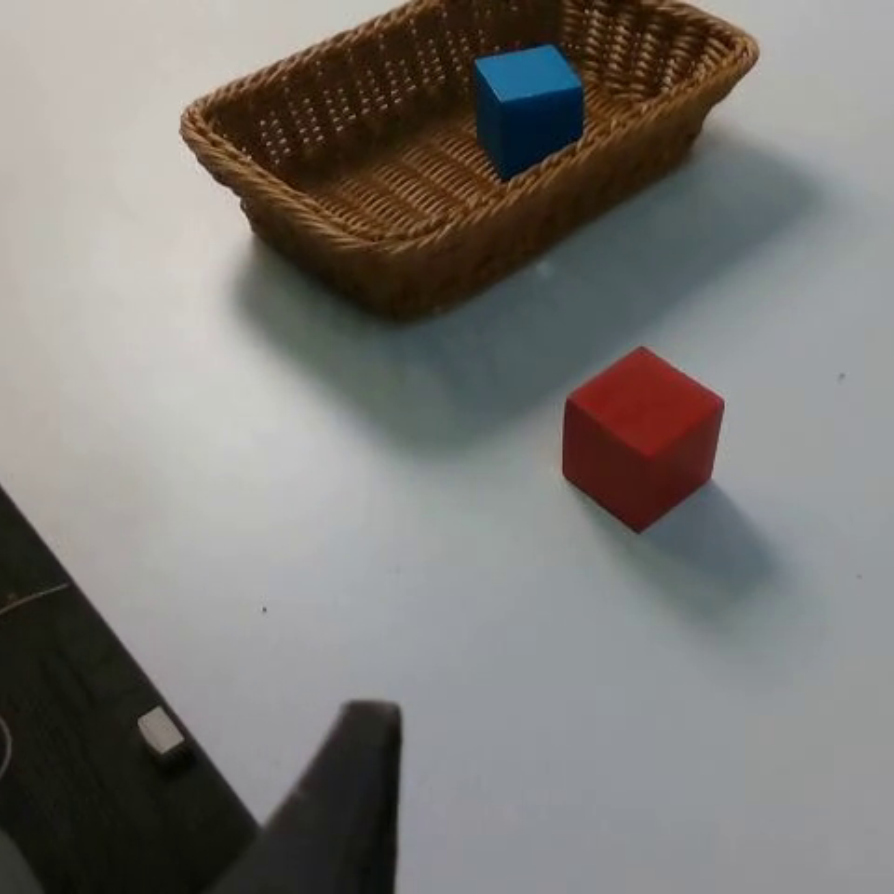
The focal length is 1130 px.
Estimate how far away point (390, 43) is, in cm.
69.1
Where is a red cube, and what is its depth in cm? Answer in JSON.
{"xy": [643, 438], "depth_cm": 46.3}
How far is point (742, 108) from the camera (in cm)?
72.7
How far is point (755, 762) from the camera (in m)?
0.420
